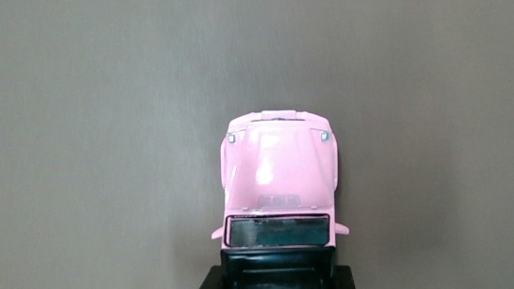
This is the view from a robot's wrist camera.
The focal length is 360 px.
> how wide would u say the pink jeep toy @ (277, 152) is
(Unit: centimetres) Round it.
5cm
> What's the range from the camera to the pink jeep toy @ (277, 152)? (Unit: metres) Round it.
Its depth is about 0.15m.
